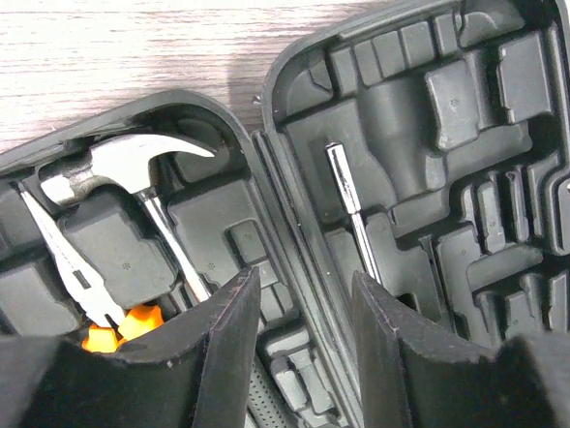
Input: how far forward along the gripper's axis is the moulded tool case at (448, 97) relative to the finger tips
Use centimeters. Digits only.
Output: 7.9
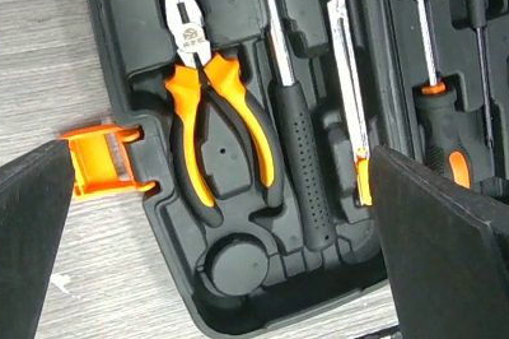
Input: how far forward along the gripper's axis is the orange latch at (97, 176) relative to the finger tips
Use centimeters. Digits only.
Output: 6.0
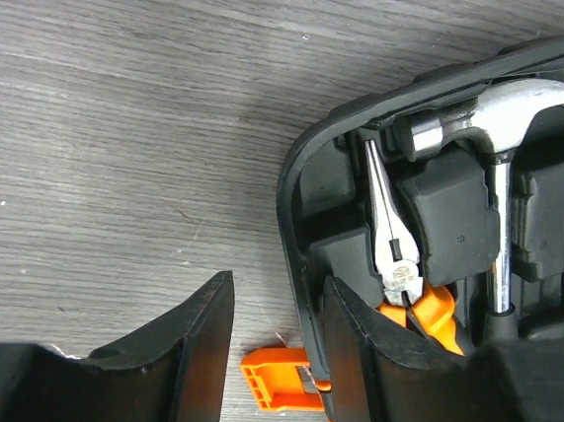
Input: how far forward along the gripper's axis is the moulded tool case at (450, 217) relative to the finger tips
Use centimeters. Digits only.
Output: 1.8
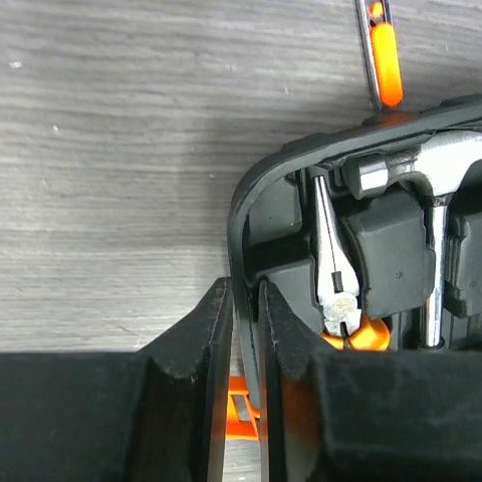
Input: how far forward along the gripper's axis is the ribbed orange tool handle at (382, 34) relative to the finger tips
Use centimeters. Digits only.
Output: 6.5
